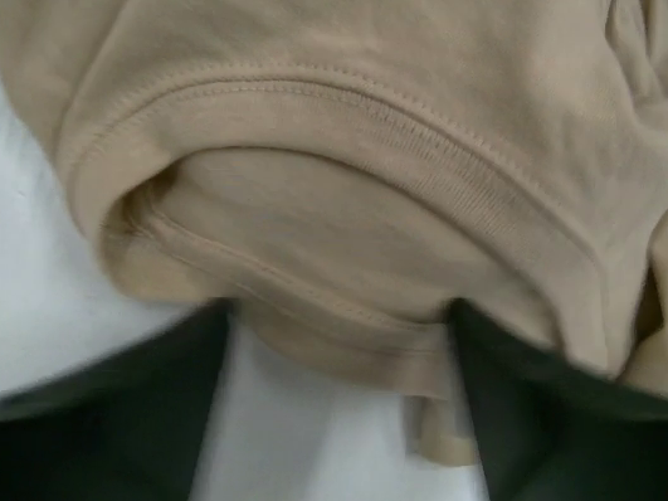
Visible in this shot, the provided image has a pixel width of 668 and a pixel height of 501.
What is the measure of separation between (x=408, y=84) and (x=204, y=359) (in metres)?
0.08

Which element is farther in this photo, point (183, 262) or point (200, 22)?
point (183, 262)

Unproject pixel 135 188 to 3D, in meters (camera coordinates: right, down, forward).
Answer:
(-0.056, -0.017, 0.140)

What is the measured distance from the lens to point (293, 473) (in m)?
0.18

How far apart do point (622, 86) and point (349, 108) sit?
0.221 ft

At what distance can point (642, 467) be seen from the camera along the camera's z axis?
0.05 metres

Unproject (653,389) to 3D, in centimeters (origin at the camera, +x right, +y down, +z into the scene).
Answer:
(11.4, 5.0, 16.9)

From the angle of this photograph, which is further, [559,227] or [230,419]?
[230,419]

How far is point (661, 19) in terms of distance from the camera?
0.621 feet

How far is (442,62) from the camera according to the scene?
4.44 inches

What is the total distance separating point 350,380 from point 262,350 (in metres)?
0.04

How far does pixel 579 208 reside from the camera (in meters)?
0.12

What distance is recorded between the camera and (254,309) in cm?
14.0

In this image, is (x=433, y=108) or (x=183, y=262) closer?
(x=433, y=108)

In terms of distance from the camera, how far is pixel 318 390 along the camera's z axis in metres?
0.18

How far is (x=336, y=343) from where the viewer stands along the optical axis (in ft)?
0.45

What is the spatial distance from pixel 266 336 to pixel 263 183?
0.04 m
